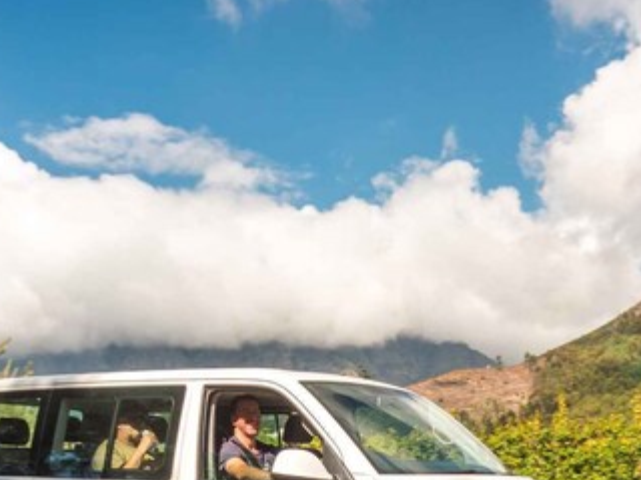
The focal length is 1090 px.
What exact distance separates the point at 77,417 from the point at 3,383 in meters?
0.85

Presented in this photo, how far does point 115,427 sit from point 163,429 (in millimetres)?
434

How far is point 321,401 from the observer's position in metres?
7.09

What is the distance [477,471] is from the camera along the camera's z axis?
7.14 meters

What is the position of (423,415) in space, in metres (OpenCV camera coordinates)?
(0.73, 1.26, 7.80)

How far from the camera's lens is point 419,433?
24.1ft

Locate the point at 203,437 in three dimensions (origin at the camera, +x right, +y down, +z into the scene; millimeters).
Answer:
(-781, 1319, 7164)

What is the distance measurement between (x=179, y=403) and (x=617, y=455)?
12.5 m

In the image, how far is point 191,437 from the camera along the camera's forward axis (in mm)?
7179

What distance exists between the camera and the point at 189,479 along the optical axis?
277 inches

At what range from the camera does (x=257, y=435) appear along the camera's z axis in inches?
288

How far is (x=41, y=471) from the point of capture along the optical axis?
7.76 m

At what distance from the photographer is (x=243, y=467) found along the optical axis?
7.02 m

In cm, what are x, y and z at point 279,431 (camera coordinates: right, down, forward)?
(-28, 130, 731)

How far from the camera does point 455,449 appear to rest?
7374 millimetres
